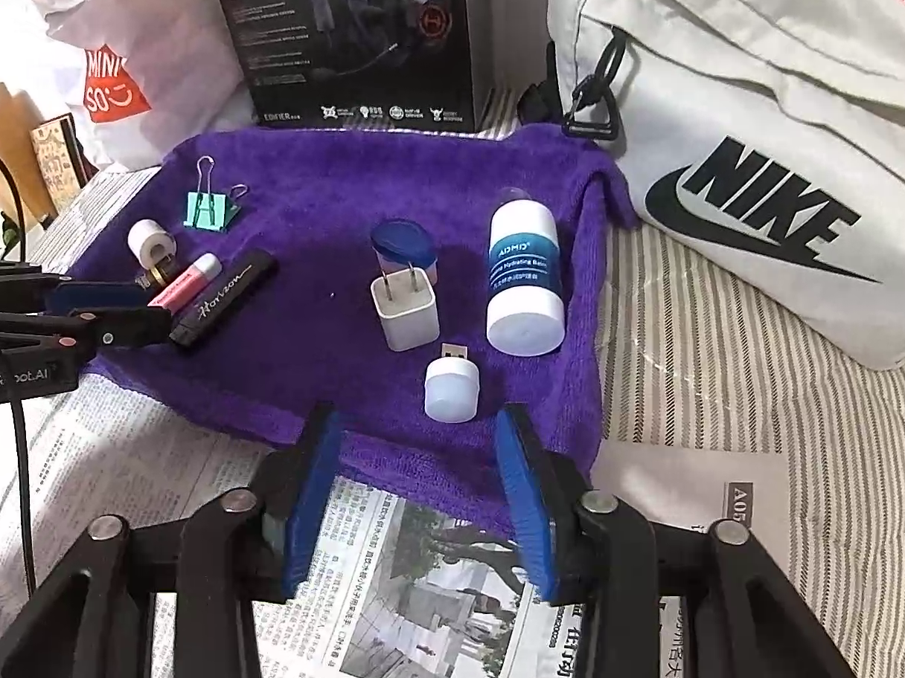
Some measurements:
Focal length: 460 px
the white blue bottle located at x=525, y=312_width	3 centimetres
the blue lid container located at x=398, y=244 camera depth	23 centimetres
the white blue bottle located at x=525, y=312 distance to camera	19 centimetres
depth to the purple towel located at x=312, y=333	24 centimetres
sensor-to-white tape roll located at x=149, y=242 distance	27 centimetres
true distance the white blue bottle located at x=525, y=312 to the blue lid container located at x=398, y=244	7 centimetres
